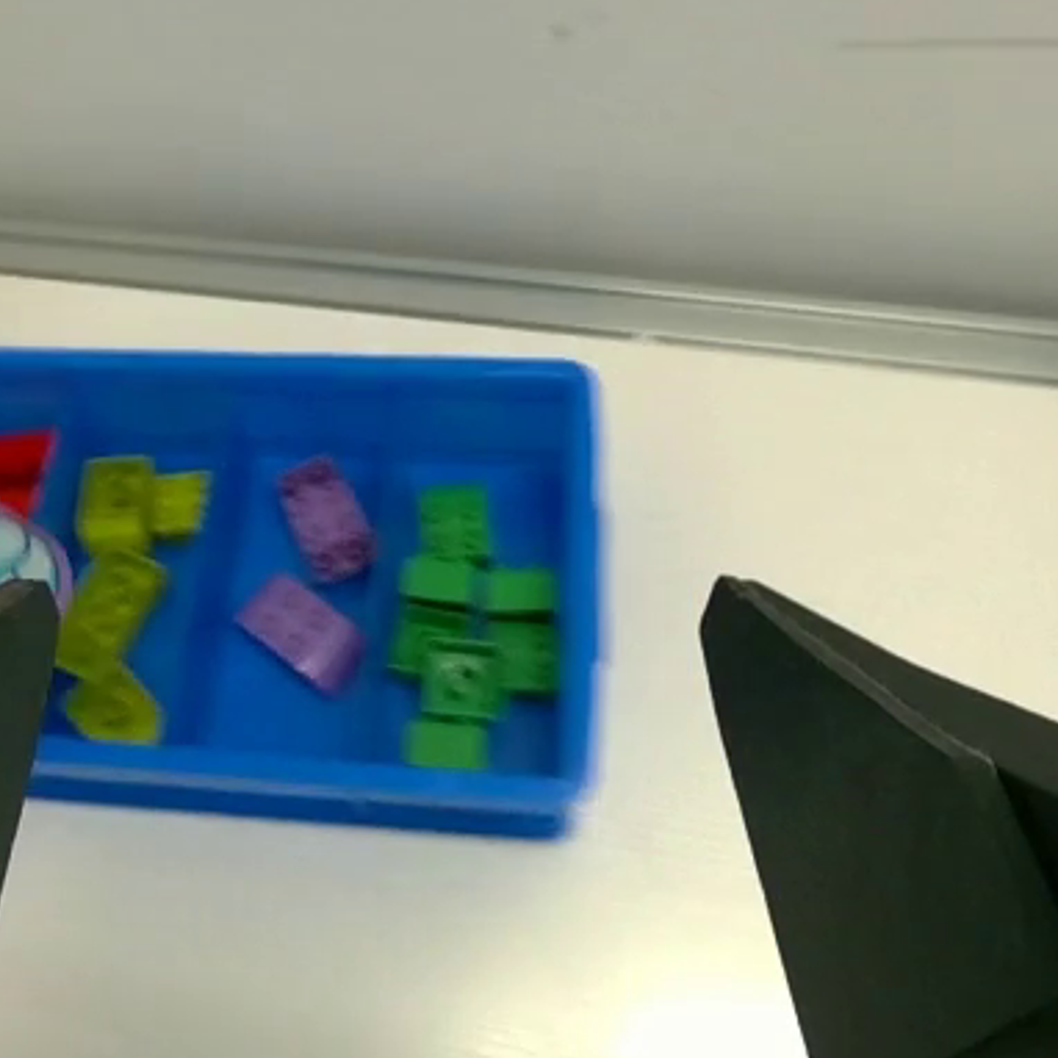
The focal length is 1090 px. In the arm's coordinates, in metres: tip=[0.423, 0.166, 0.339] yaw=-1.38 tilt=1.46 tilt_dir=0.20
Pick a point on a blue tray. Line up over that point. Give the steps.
Blue tray: pixel (200, 400)
Spot straight below the gripper: (477, 993)
Error right in the picture ≈ -0.120 m
Error up in the picture ≈ 0.256 m
Picture right, in the arm's axes = (cos(yaw), sin(yaw)) = (cos(-1.38), sin(-1.38)) = (0.190, -0.982)
Picture up, in the arm's axes = (-sin(yaw), cos(yaw)) = (0.982, 0.190)
Move = error right * picture right + error up * picture up = -0.120 * (0.190, -0.982) + 0.256 * (0.982, 0.190) = (0.229, 0.166) m
New position = tip + move = (0.423, 0.166) + (0.229, 0.166) = (0.652, 0.332) m
Length of the move = sqrt(0.229^2 + 0.166^2) = 0.283 m
Lined up already (within 0.02 m)? 0.283 >= 0.02, so no
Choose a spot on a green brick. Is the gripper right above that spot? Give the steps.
Green brick: pixel (452, 746)
Spot straight below the gripper: (477, 993)
Error right in the picture ≈ -0.004 m
Error up in the picture ≈ 0.088 m
Picture right, in the arm's axes = (cos(yaw), sin(yaw)) = (cos(-1.38), sin(-1.38)) = (0.190, -0.982)
Picture up, in the arm's axes = (-sin(yaw), cos(yaw)) = (0.982, 0.190)
Move = error right * picture right + error up * picture up = -0.004 * (0.190, -0.982) + 0.088 * (0.982, 0.190) = (0.086, 0.021) m
New position = tip + move = (0.423, 0.166) + (0.086, 0.021) = (0.509, 0.187) m
Length of the move = sqrt(0.086^2 + 0.021^2) = 0.089 m
Lined up (within 0.02 m)? 0.089 >= 0.02, so no
